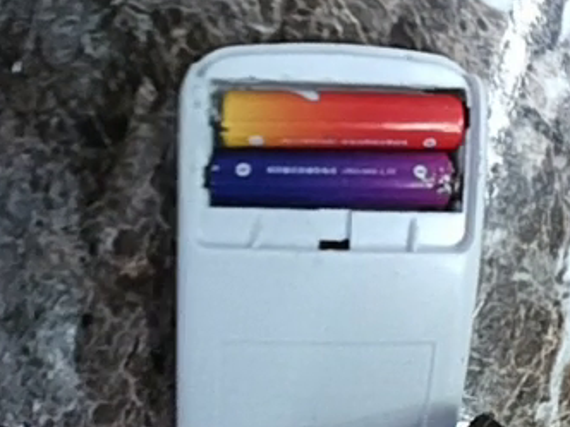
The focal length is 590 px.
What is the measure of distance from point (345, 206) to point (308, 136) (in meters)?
0.013

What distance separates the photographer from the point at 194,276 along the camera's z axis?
0.099 metres

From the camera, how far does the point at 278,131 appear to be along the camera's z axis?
3.88 inches

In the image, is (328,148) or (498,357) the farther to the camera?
(498,357)

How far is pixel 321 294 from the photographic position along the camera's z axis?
10.1 cm

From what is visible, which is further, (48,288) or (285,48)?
(48,288)

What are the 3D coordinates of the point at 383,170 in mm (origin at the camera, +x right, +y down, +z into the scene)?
(17, -7, 100)

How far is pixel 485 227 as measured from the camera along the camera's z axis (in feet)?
0.383

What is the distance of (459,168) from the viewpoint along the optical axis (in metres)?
0.101

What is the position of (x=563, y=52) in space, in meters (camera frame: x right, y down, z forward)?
(0.059, -0.032, 0.111)

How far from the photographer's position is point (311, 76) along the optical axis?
96 millimetres

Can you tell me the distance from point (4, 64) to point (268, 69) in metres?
0.056

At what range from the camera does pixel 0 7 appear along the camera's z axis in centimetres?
10.5

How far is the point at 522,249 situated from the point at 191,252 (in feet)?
0.225

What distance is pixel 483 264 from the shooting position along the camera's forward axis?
118 mm

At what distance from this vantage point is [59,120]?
0.110m

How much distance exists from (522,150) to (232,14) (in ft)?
0.212

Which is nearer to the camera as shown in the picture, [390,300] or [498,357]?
[390,300]

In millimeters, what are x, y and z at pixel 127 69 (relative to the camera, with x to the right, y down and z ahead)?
(-30, -28, 109)

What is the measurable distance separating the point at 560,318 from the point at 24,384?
120 millimetres

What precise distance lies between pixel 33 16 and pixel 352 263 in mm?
78
